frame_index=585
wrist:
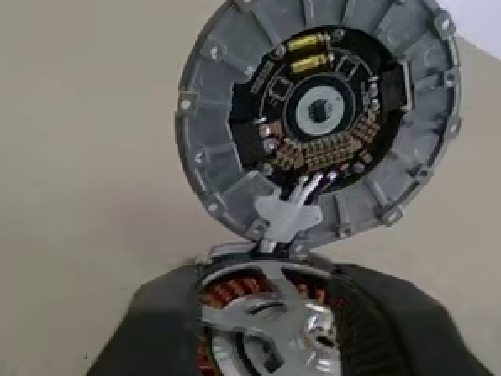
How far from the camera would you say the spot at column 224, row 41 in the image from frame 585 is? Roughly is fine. 19cm
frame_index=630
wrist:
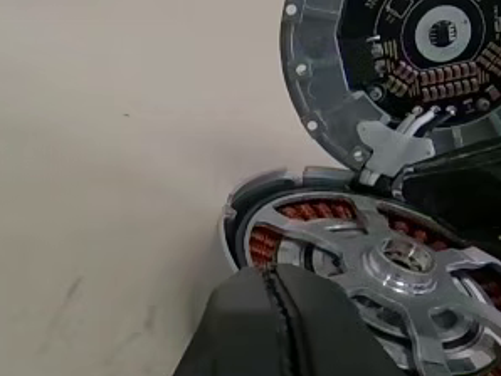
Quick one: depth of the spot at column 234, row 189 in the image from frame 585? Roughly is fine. 20cm
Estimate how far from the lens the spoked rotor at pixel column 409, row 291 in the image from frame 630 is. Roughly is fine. 16cm
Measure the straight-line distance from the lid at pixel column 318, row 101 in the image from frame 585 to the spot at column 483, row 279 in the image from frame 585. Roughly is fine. 13cm
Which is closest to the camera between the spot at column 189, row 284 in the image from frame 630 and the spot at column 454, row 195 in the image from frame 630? the spot at column 454, row 195 in the image from frame 630
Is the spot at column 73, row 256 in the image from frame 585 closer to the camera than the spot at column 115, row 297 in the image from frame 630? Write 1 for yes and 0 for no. 0
